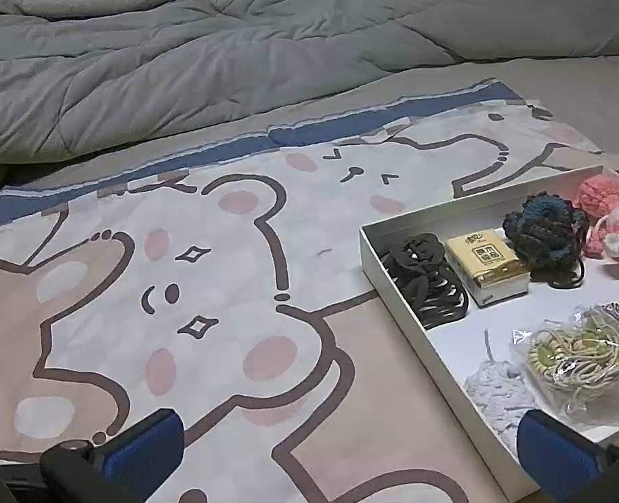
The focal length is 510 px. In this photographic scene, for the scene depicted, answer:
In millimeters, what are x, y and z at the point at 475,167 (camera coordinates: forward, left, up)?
(614, -209, 109)

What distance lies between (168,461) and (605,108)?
91.1cm

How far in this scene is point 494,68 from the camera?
892 mm

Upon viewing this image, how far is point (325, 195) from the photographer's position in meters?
0.589

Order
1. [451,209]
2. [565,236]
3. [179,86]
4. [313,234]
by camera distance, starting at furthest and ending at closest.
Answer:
1. [179,86]
2. [313,234]
3. [451,209]
4. [565,236]

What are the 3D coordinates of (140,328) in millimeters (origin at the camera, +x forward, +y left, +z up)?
(452, 159, -69)

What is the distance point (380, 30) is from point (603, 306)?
66.8 centimetres

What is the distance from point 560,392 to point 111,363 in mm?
378

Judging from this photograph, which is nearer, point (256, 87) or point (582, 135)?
point (582, 135)

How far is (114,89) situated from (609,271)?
0.739 meters

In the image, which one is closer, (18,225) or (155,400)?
(155,400)

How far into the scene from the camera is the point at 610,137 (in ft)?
2.256

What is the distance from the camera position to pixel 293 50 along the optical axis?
0.824 meters

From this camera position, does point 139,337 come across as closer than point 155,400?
No

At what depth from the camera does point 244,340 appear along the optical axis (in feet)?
1.414

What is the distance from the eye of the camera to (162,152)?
739 mm

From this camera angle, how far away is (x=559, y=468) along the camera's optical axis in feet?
0.339

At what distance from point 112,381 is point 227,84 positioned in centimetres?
54.4

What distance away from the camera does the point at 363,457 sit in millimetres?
335

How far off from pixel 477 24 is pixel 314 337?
0.774 m

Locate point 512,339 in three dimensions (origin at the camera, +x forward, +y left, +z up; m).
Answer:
(0.403, -0.173, -0.074)

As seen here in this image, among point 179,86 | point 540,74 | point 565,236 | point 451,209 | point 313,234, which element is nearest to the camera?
point 565,236

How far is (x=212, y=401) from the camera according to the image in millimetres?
382
